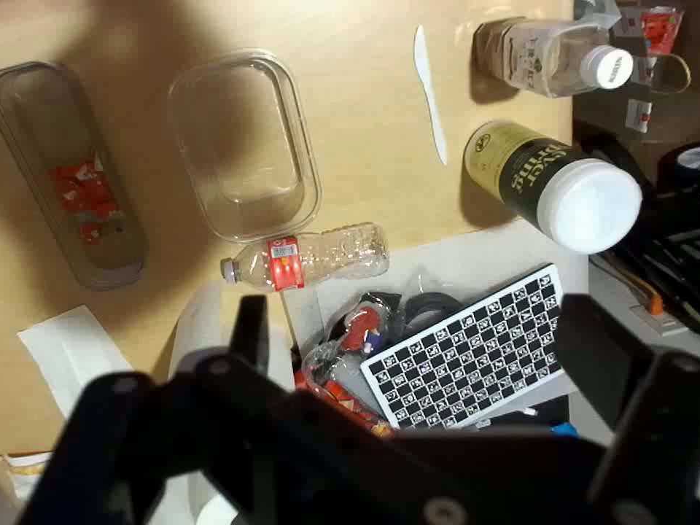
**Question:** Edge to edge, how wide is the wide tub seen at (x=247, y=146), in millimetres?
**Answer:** I'd put it at 146mm.

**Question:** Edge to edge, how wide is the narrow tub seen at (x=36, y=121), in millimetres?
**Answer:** I'd put it at 106mm.

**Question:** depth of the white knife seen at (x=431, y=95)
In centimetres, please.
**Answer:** Roughly 62.5cm from the viewpoint.

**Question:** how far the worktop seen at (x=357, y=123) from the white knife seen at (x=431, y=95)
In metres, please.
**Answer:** Close to 0.092m.

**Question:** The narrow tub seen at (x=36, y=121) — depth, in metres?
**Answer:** 0.581m or so.

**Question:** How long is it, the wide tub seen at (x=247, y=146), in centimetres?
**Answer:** 21.4cm or so.

